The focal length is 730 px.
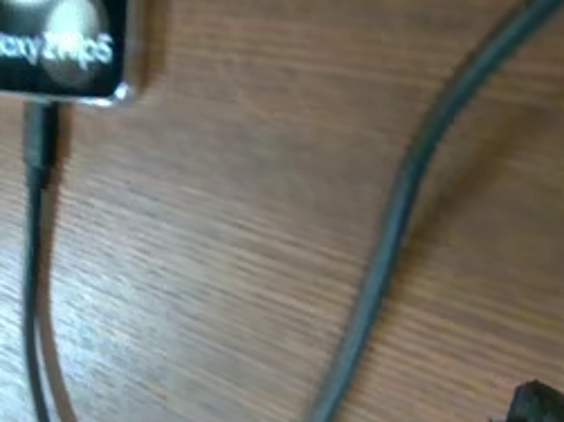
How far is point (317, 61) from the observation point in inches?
6.44

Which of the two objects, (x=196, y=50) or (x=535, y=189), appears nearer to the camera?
(x=535, y=189)

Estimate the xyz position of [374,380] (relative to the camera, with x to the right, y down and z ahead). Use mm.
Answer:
(19, 36, 166)

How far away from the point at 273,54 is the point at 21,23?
0.08 m

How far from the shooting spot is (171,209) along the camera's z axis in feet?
0.62

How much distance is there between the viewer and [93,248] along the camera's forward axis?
0.667 feet

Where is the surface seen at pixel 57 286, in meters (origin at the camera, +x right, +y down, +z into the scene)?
(-0.067, 0.023, 0.212)

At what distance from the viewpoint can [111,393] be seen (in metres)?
0.20

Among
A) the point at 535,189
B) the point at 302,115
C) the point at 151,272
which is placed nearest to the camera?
the point at 535,189

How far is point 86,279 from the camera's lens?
206 millimetres

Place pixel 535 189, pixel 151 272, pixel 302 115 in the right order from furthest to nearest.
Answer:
pixel 151 272 > pixel 302 115 > pixel 535 189

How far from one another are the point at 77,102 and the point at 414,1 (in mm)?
99

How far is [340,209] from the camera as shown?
6.49 inches

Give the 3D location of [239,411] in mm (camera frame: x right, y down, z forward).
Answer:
(-11, 49, 184)

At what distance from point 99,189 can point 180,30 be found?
51mm

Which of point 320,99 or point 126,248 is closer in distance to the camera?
point 320,99

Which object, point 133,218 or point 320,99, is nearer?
point 320,99

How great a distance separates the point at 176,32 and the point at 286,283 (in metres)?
0.07

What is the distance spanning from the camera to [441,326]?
15.7cm

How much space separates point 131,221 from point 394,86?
0.08 m

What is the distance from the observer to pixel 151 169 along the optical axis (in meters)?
0.19

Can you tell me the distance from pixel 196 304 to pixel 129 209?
3.2cm

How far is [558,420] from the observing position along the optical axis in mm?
91
